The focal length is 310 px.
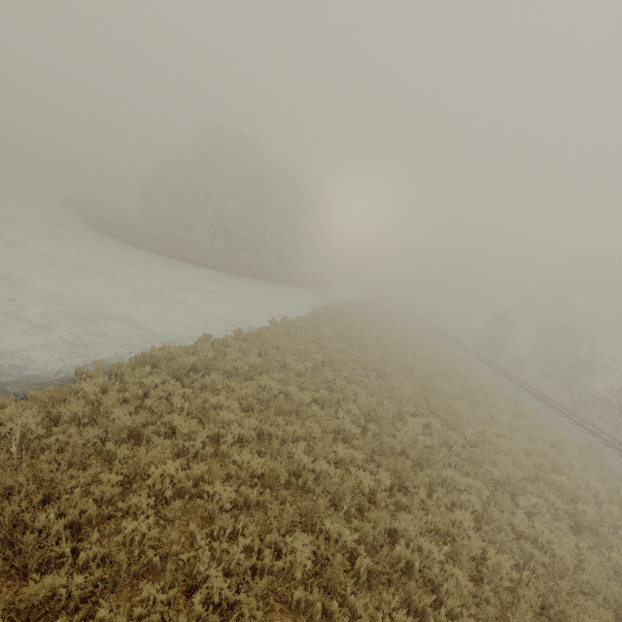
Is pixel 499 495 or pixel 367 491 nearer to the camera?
pixel 367 491

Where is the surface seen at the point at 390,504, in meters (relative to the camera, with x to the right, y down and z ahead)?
(1.91, 4.67, 7.50)

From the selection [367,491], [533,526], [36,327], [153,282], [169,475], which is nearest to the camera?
[169,475]

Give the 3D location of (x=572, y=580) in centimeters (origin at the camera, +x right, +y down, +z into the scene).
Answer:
(552, 568, 655)

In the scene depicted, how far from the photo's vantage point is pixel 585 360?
2464cm

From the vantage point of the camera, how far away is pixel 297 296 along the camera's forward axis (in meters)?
34.3

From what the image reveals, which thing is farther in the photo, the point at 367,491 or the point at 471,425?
the point at 471,425

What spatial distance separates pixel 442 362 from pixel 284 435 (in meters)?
19.4

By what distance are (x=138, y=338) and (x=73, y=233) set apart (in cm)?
2058

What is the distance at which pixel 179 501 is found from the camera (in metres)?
5.25

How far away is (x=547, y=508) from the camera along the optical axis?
29.5ft

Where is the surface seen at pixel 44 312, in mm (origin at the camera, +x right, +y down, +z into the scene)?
(-9892, 54, 11531)

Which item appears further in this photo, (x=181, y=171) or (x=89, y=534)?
(x=181, y=171)

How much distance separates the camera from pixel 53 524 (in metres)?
4.37

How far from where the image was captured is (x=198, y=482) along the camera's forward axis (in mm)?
6039

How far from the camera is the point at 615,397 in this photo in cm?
2138

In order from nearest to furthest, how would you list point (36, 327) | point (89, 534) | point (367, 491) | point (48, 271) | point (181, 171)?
point (89, 534) < point (367, 491) < point (36, 327) < point (48, 271) < point (181, 171)

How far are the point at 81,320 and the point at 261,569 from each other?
37.0 feet

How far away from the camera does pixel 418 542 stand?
239 inches
